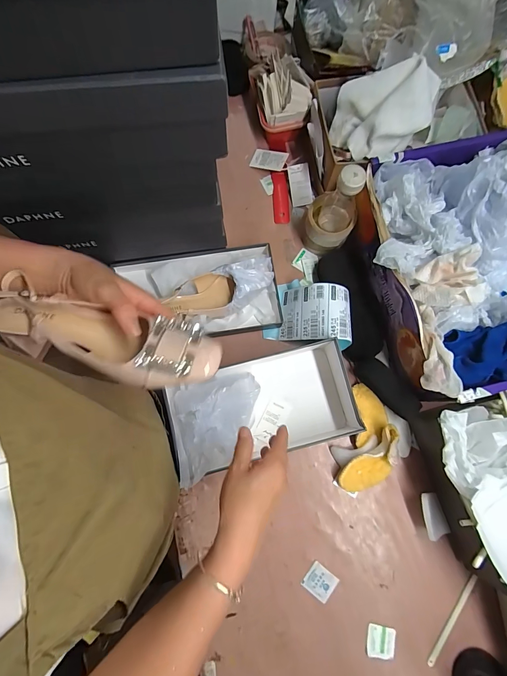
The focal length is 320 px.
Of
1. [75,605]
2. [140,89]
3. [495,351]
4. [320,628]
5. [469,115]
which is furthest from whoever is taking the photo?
[469,115]

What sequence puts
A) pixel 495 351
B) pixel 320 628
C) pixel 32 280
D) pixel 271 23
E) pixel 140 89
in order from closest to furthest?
pixel 140 89
pixel 32 280
pixel 495 351
pixel 320 628
pixel 271 23

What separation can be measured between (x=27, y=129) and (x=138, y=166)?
0.101m

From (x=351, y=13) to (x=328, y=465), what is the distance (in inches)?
35.06

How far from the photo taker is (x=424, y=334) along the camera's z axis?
18.73 inches

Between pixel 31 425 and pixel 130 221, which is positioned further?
pixel 130 221

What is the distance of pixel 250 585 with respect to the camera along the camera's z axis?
1.702ft

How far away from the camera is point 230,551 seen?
0.975 ft

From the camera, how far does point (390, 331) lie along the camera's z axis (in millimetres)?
564

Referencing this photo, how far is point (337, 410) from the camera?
58.6 cm

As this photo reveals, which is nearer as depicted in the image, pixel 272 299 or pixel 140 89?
pixel 140 89

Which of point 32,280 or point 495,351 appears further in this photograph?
point 495,351

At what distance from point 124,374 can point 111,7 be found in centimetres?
27.6

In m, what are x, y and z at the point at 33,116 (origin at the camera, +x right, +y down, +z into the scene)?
(-0.196, -0.197, 0.280)

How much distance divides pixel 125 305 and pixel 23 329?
0.114 m

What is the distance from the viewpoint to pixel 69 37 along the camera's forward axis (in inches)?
9.17

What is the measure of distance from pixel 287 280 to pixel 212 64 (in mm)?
390

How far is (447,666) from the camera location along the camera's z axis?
1.658 ft

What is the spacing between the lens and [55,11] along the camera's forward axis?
0.713ft

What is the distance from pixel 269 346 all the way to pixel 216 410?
16.6 centimetres

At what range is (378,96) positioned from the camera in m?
0.531

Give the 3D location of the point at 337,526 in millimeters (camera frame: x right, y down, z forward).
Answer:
(144, 325, 542)

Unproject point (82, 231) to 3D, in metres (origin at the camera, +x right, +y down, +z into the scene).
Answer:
(-0.253, -0.157, 0.465)
